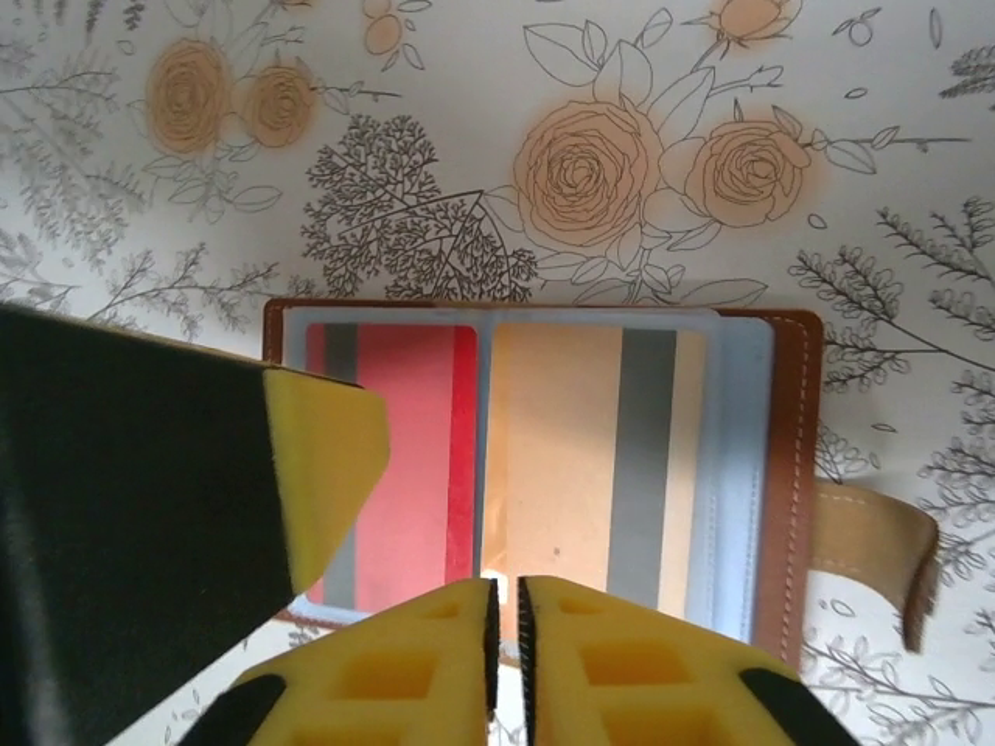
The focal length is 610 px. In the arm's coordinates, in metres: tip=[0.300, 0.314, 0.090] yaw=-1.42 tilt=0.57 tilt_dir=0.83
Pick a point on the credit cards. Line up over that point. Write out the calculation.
Credit cards: pixel (568, 451)
Spot straight below the gripper: (602, 510)
Gap right in the picture ≈ -0.008 m
Gap up in the picture ≈ 0.014 m
Picture right, in the arm's axes = (cos(yaw), sin(yaw)) = (cos(-1.42), sin(-1.42)) = (0.150, -0.989)
Picture up, in the arm's axes = (-sin(yaw), cos(yaw)) = (0.989, 0.150)
Move = gap right · picture right + gap up · picture up = -0.008 · (0.150, -0.989) + 0.014 · (0.989, 0.150) = (0.013, 0.010) m
New position = tip + move = (0.300, 0.314) + (0.013, 0.010) = (0.313, 0.324) m
Length of the move = √(0.013² + 0.010²) = 0.016 m
Lined up already (within 0.02 m)? 0.016 < 0.02, so yes
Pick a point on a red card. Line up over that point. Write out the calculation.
Red card: pixel (408, 451)
Spot straight below the gripper: (602, 510)
Gap right in the picture ≈ -0.055 m
Gap up in the picture ≈ 0.013 m
Picture right, in the arm's axes = (cos(yaw), sin(yaw)) = (cos(-1.42), sin(-1.42)) = (0.150, -0.989)
Picture up, in the arm's axes = (-sin(yaw), cos(yaw)) = (0.989, 0.150)
Move = gap right · picture right + gap up · picture up = -0.055 · (0.150, -0.989) + 0.013 · (0.989, 0.150) = (0.005, 0.056) m
New position = tip + move = (0.300, 0.314) + (0.005, 0.056) = (0.305, 0.370) m
Length of the move = √(0.005² + 0.056²) = 0.056 m
Lined up already (within 0.02 m)? 0.056 ≥ 0.02, so no
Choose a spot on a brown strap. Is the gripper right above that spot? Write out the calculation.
Brown strap: pixel (871, 544)
Spot straight below the gripper: (602, 510)
Gap right in the picture ≈ 0.061 m
Gap up in the picture ≈ -0.006 m
Picture right, in the arm's axes = (cos(yaw), sin(yaw)) = (cos(-1.42), sin(-1.42)) = (0.150, -0.989)
Picture up, in the arm's axes = (-sin(yaw), cos(yaw)) = (0.989, 0.150)
Move = gap right · picture right + gap up · picture up = 0.061 · (0.150, -0.989) + (-0.006) · (0.989, 0.150) = (0.003, -0.061) m
New position = tip + move = (0.300, 0.314) + (0.003, -0.061) = (0.303, 0.253) m
Length of the move = √(0.003² + (-0.061)²) = 0.061 m
Lined up (within 0.02 m)? 0.061 ≥ 0.02, so no
